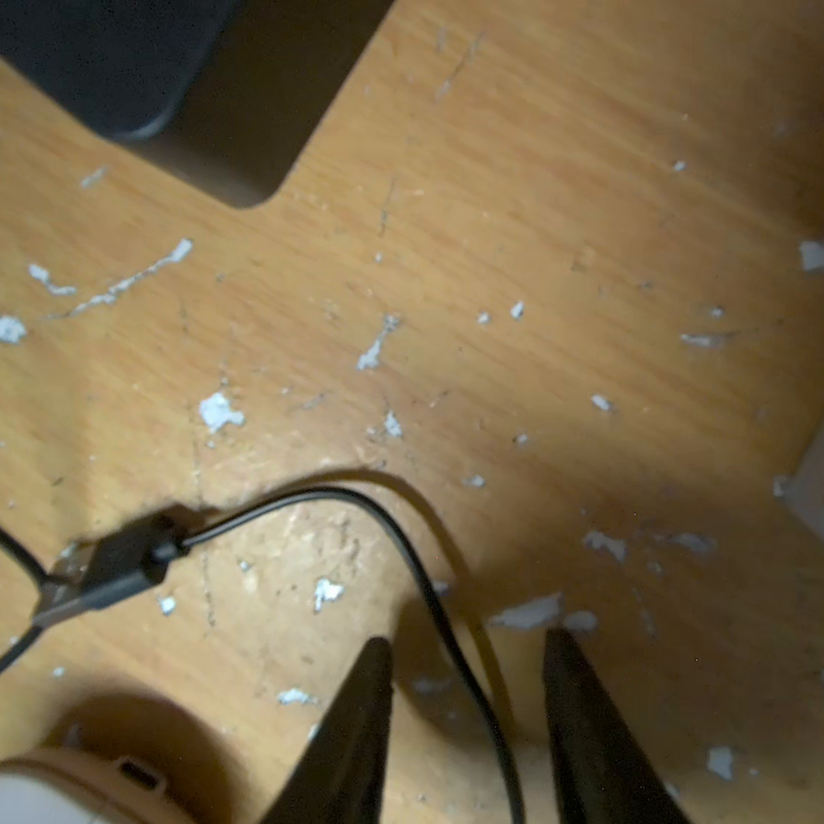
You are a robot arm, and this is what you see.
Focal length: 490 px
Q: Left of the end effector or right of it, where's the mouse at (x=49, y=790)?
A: left
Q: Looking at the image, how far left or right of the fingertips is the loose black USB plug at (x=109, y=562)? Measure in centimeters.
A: 7.5 left
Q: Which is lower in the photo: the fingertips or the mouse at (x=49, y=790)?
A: the mouse at (x=49, y=790)
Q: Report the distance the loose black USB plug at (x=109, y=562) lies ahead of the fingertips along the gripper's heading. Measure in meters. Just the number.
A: 0.011
